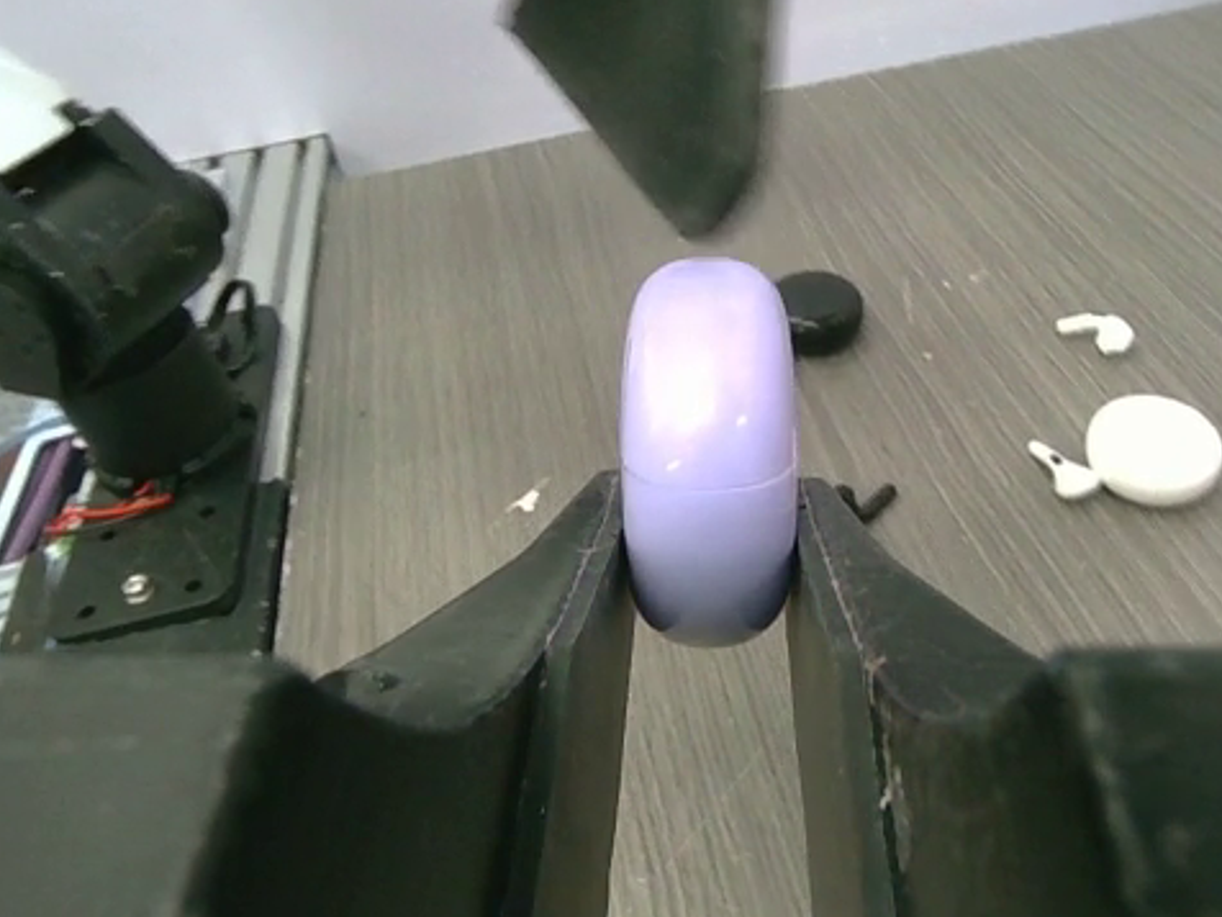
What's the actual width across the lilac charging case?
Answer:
2.0 cm
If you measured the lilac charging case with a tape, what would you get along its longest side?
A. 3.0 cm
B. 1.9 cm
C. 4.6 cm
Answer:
C. 4.6 cm
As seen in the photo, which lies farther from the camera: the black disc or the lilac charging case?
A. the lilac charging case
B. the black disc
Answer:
B. the black disc
